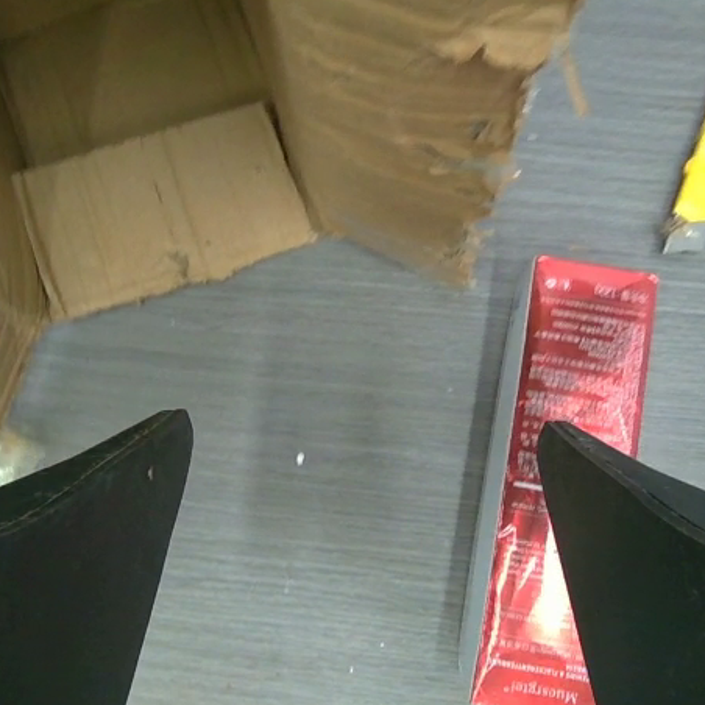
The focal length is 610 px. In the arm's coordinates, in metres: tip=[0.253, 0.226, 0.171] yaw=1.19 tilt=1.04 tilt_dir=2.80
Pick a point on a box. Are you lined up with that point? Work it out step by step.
Box: pixel (77, 156)
Spot straight below the gripper: (387, 448)
Gap right in the picture ≈ -0.167 m
Gap up in the picture ≈ 0.153 m
Picture right, in the arm's axes = (cos(yaw), sin(yaw)) = (cos(1.19), sin(1.19)) = (0.372, 0.928)
Picture up, in the arm's axes = (-sin(yaw), cos(yaw)) = (-0.928, 0.372)
Move = gap right × picture right + gap up × picture up = -0.167 × (0.372, 0.928) + 0.153 × (-0.928, 0.372) = (-0.204, -0.098) m
New position = tip + move = (0.253, 0.226) + (-0.204, -0.098) = (0.049, 0.128) m
Distance to move = √((-0.204)² + (-0.098)²) = 0.226 m
Lined up (within 0.02 m)? 0.226 ≥ 0.02, so no
